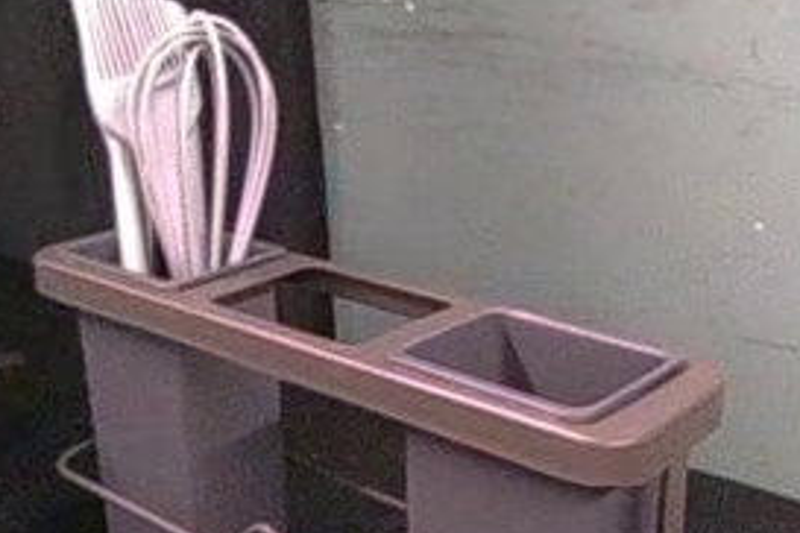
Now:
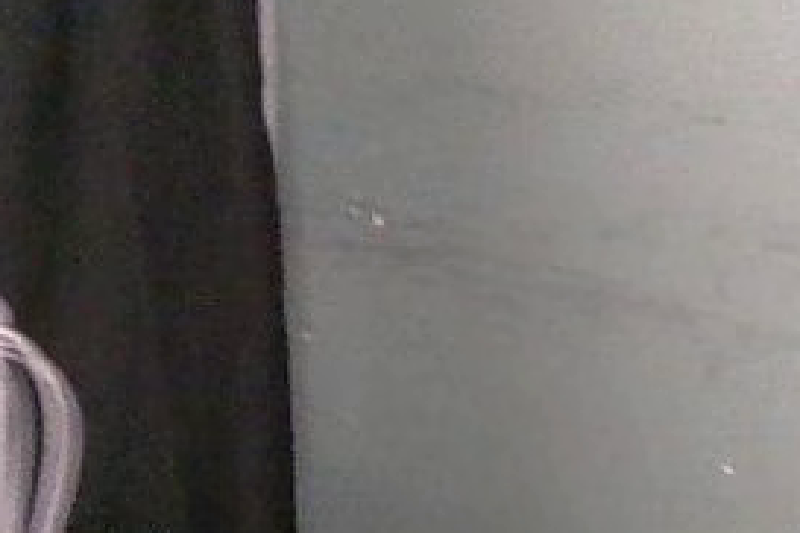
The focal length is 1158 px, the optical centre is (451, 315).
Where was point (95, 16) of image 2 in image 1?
out of view
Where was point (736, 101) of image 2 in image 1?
out of view
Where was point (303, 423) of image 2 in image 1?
[336, 211]
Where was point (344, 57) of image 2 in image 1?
out of view
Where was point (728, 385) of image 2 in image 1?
[759, 144]
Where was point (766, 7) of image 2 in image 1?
out of view
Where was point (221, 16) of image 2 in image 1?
out of view
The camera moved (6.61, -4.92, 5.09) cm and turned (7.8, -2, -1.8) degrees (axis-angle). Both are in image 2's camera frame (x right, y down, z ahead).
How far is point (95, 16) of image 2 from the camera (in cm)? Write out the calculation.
Same point in image 1: out of view, so can't triangulate
Estimated depth ≈ 94.1 cm
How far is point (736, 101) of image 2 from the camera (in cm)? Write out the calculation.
Same point in image 1: out of view, so can't triangulate
Estimated depth ≈ 74.3 cm
